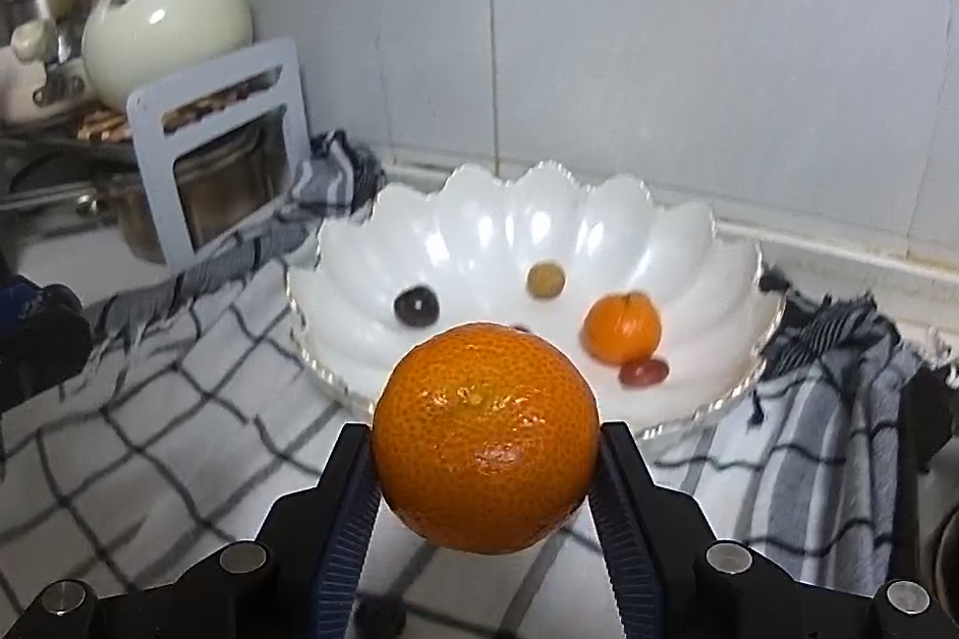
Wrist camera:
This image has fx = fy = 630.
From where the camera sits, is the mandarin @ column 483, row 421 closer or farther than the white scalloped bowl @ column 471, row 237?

closer

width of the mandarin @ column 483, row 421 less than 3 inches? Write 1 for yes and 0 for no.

1

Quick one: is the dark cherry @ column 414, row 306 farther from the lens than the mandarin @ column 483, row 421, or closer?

farther

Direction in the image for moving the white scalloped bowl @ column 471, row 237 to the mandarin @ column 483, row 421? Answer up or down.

down

